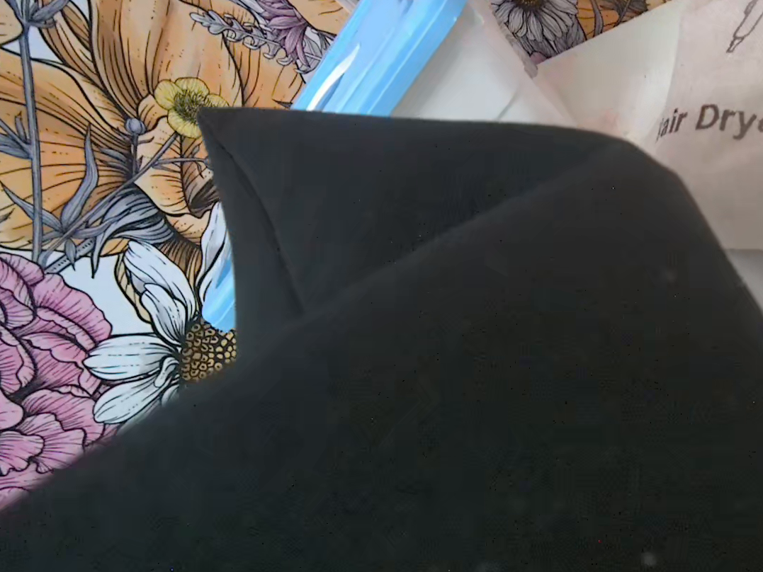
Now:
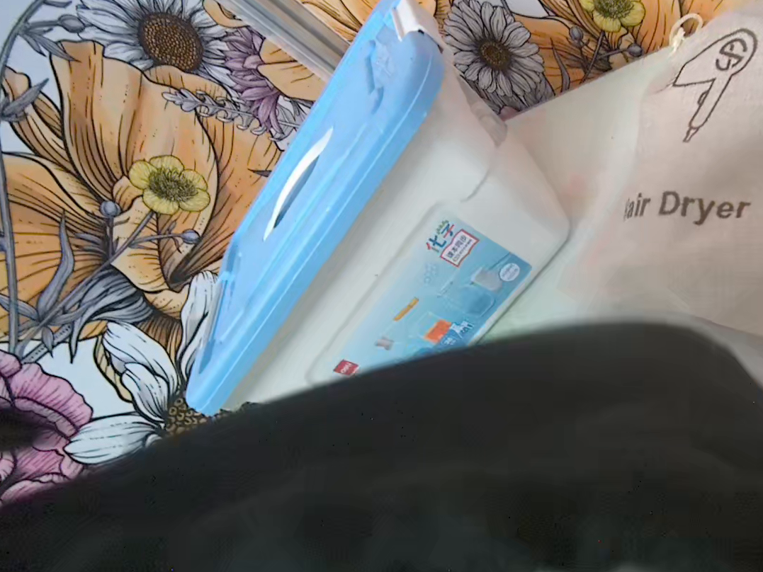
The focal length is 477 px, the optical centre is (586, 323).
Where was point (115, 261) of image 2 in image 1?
[138, 180]
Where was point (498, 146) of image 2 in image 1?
[527, 73]
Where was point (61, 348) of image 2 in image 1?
[83, 262]
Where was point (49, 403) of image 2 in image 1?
[70, 315]
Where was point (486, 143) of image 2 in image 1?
[515, 63]
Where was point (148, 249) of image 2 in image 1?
[171, 171]
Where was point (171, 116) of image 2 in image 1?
[198, 37]
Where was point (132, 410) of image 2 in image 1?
[150, 331]
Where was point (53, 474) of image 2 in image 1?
[72, 386]
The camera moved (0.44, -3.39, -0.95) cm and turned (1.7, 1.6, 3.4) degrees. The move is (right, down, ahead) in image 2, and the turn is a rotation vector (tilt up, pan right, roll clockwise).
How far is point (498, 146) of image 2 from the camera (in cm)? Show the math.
Match in image 1: (527, 73)
Lens distortion: small, but non-square pixels can throw off triangulation
Estimated depth ≈ 37.0 cm
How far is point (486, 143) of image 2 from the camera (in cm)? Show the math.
Match in image 1: (515, 63)
Lens distortion: small, but non-square pixels can throw off triangulation
Estimated depth ≈ 34.5 cm
